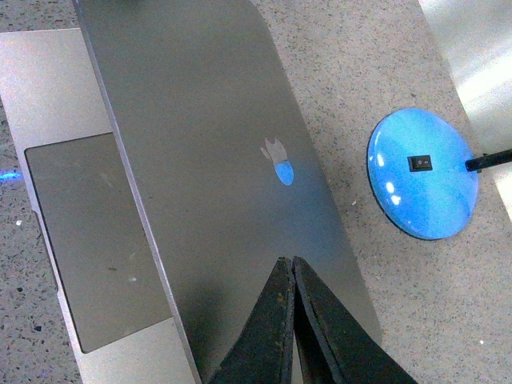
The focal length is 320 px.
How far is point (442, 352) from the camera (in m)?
0.294
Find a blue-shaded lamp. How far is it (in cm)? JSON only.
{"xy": [422, 164], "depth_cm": 28.9}
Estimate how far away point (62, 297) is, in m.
0.193
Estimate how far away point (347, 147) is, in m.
0.306
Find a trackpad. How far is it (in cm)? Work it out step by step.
Position in the image: (107, 268)
Edges: (64, 142), (127, 335)
Span in the image = sqrt((127 - 64)^2 + (335 - 142)^2) = 203 px
Physical span ≈ 13.3 cm
Depth = focal length * physical span / span in the image = 320 * 13.3 / 203 = 21.0 cm
